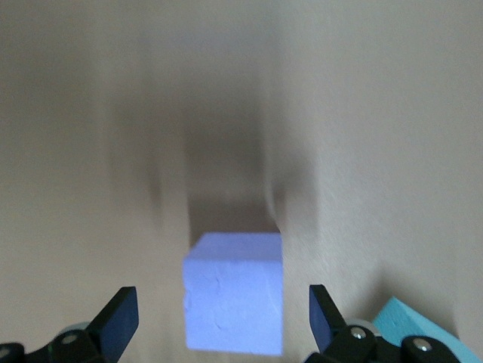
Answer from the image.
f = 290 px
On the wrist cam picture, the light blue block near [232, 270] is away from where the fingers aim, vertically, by 0.011 m up.
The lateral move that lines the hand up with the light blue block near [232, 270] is 0.004 m right.
